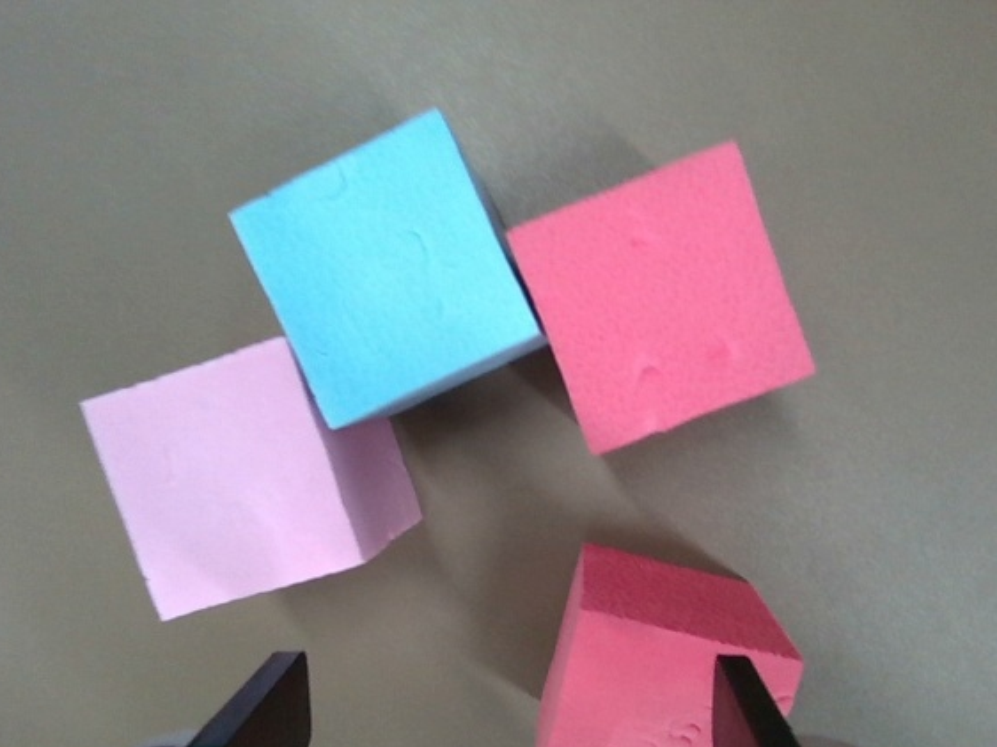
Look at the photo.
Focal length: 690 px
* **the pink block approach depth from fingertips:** 1.9 cm
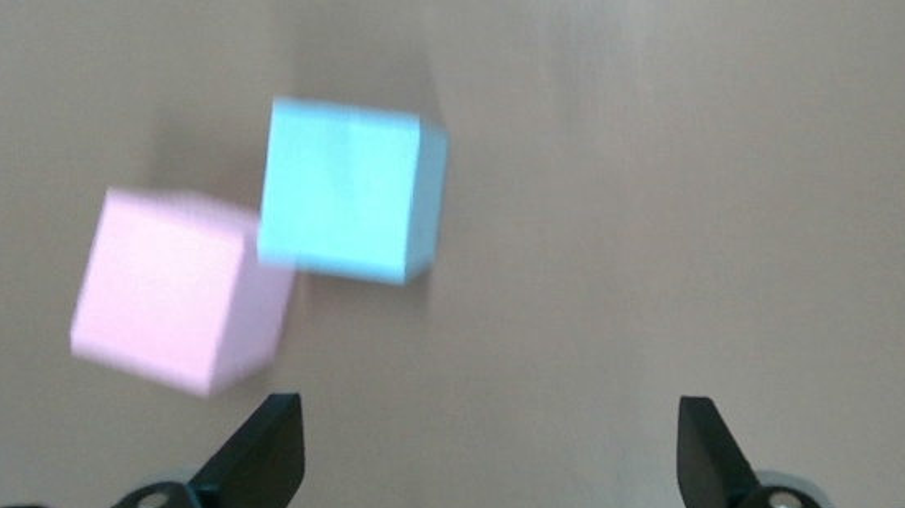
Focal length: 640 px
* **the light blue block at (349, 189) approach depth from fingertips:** 8.6 cm
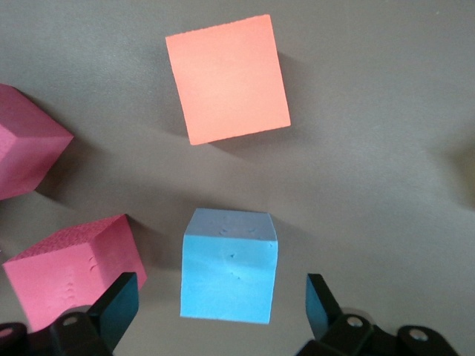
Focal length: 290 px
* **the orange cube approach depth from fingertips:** 0.6 cm
